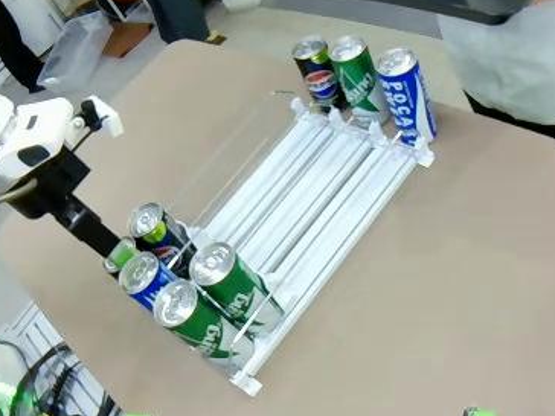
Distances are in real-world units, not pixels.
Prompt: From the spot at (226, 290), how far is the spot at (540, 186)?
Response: Roughly 0.39 meters.

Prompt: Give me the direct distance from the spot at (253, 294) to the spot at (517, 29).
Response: Roughly 0.56 meters.

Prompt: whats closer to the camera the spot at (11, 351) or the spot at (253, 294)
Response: The spot at (253, 294).

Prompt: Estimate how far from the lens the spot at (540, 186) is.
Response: Roughly 0.61 meters.

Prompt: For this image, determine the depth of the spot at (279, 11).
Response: Roughly 2.83 meters.

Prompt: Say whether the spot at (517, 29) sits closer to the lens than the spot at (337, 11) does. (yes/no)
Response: Yes.

